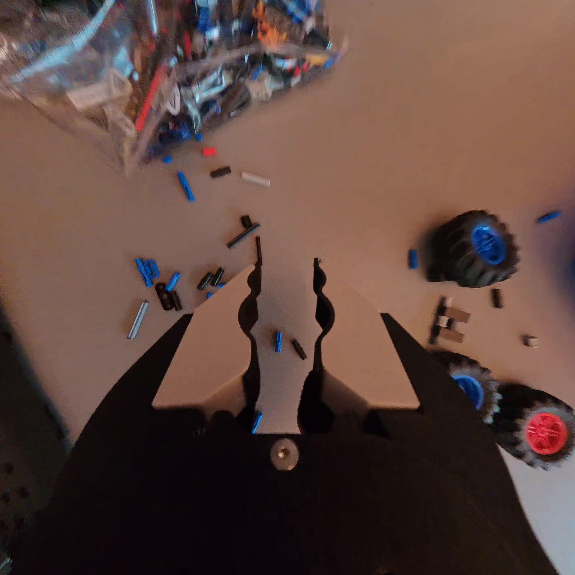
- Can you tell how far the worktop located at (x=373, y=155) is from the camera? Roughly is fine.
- 0.20 m
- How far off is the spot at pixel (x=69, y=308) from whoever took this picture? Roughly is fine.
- 0.19 m
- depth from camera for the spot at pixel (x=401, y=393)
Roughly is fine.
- 0.07 m
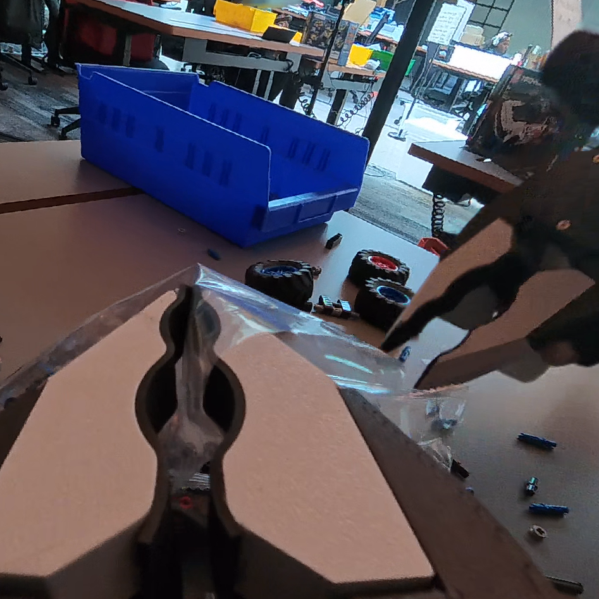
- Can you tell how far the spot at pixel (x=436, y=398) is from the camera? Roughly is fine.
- 0.39 m
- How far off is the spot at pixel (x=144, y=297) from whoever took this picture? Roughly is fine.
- 0.38 m
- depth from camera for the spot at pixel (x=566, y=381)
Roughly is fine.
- 0.50 m
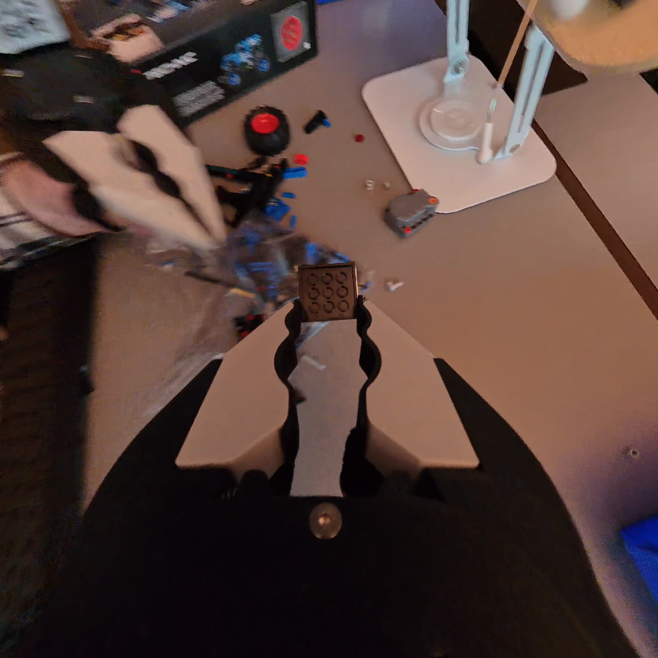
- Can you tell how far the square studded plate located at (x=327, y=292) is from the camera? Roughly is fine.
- 0.15 m
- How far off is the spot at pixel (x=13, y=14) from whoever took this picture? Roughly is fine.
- 0.15 m
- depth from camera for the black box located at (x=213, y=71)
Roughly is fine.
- 0.34 m
